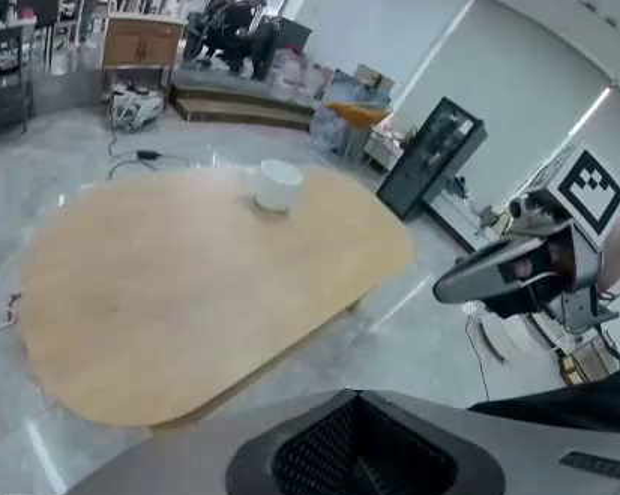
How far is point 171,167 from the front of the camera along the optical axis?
138.9 cm

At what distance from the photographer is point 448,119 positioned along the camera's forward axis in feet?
4.981

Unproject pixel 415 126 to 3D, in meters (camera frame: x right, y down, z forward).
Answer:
(1.258, -1.584, 2.511)

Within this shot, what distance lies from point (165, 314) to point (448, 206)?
8.954 feet

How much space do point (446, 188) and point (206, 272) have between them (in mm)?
2678

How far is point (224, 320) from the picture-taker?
364mm

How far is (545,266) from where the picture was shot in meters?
0.121

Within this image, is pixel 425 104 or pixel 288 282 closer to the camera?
pixel 288 282

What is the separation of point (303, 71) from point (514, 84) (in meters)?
2.534

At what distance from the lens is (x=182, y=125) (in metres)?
1.807

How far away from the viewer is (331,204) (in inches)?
29.24

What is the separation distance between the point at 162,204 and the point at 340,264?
0.437m

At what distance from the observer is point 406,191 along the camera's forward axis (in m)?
1.952

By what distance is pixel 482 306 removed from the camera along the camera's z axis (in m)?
1.550

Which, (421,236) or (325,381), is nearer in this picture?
(325,381)

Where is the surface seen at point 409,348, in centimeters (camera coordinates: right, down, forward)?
(50.3, 53.1, 101.8)

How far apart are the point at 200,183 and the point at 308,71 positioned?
302.2 cm

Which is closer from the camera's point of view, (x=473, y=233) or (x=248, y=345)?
(x=248, y=345)

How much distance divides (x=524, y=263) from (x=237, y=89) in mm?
3019

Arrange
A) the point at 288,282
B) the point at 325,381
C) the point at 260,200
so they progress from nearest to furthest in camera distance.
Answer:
the point at 288,282 → the point at 260,200 → the point at 325,381

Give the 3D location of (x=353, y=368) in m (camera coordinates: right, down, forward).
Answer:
(0.170, 0.514, 0.860)

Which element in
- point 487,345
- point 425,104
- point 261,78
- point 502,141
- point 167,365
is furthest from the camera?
point 261,78

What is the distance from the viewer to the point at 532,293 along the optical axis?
0.448ft
